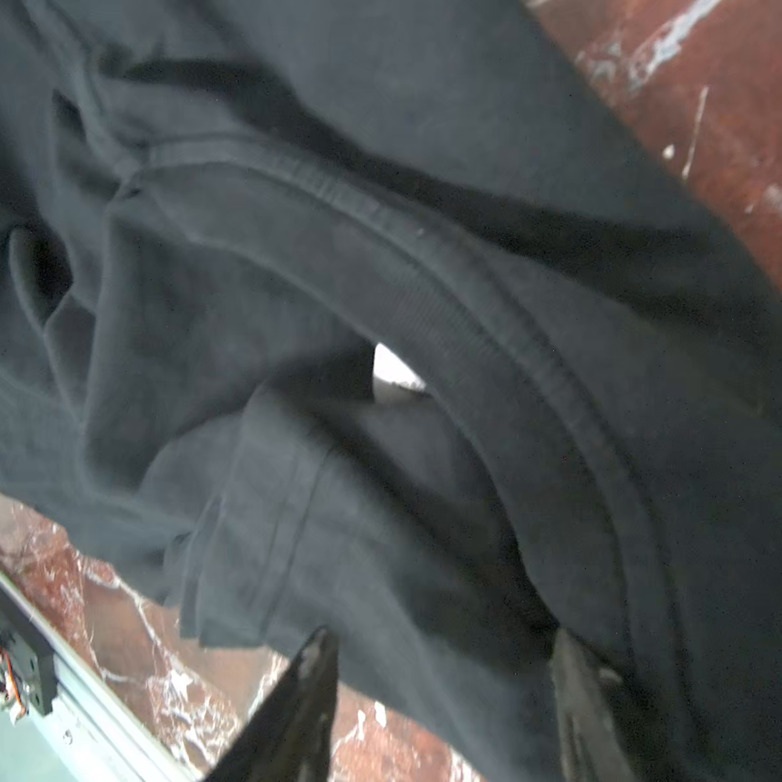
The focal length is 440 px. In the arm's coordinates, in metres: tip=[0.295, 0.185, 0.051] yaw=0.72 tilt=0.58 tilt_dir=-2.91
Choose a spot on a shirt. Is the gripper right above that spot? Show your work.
Shirt: pixel (373, 272)
Where the gripper would land: (508, 549)
Error right in the image ≈ -0.020 m
Error up in the image ≈ 0.072 m
Image right, in the arm's axes = (cos(yaw), sin(yaw)) = (cos(0.72), sin(0.72)) = (0.752, 0.659)
Image up, in the arm's axes = (-sin(yaw), cos(yaw)) = (-0.659, 0.752)
Move = error right * image right + error up * image up = -0.020 * (0.752, 0.659) + 0.072 * (-0.659, 0.752) = (-0.062, 0.041) m
Target = tip + move = (0.295, 0.185) + (-0.062, 0.041) = (0.233, 0.226) m
Length of the move = sqrt((-0.062)^2 + 0.041^2) = 0.074 m
Lined up (within 0.02 m)? 0.074 >= 0.02, so no
